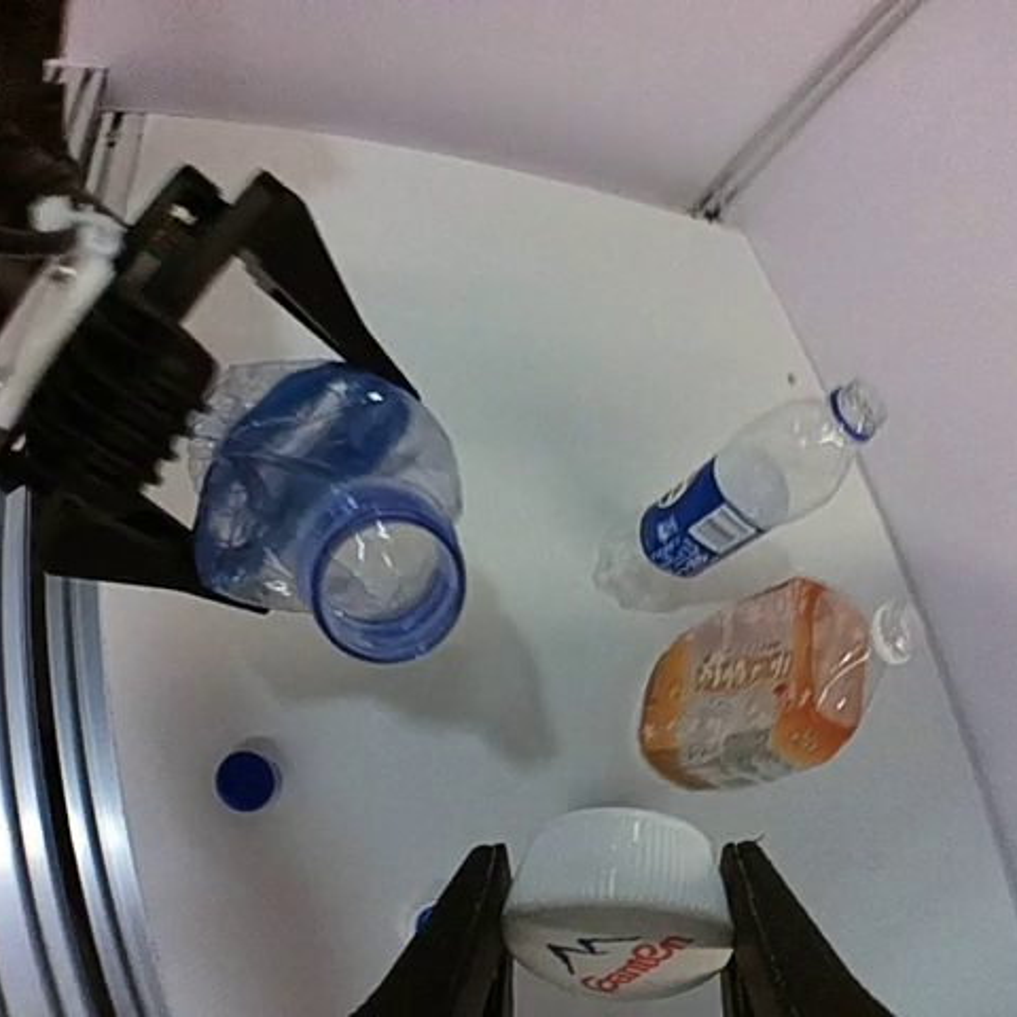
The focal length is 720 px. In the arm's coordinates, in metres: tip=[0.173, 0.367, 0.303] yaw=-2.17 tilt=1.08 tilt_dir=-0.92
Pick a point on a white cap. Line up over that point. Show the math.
White cap: pixel (617, 905)
Going straight down, the gripper lands at: (613, 877)
Error right in the image: about -0.010 m
Error up in the image: about -0.005 m
Image right, in the arm's axes = (cos(yaw), sin(yaw)) = (cos(-2.17), sin(-2.17)) = (-0.564, -0.826)
Image up, in the arm's axes = (-sin(yaw), cos(yaw)) = (0.826, -0.564)
Move = error right * image right + error up * image up = -0.010 * (-0.564, -0.826) + (-0.005) * (0.826, -0.564) = (0.002, 0.011) m
Goal = tip + move = (0.173, 0.367) + (0.002, 0.011) = (0.175, 0.378) m
Length of the move = sqrt(0.002^2 + 0.011^2) = 0.011 m
Lined up to begin with (within 0.02 m)? 0.011 < 0.02, so yes
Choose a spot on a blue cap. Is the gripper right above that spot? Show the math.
Blue cap: pixel (246, 774)
Going straight down, the gripper lands at: (613, 877)
Error right in the image: about -0.041 m
Error up in the image: about 0.052 m
Image right, in the arm's axes = (cos(yaw), sin(yaw)) = (cos(-2.17), sin(-2.17)) = (-0.564, -0.826)
Image up, in the arm's axes = (-sin(yaw), cos(yaw)) = (0.826, -0.564)
Move = error right * image right + error up * image up = -0.041 * (-0.564, -0.826) + 0.052 * (0.826, -0.564) = (0.066, 0.005) m
Goal = tip + move = (0.173, 0.367) + (0.066, 0.005) = (0.239, 0.372) m
Length of the move = sqrt(0.066^2 + 0.005^2) = 0.066 m
Lined up (within 0.02 m)? 0.066 >= 0.02, so no
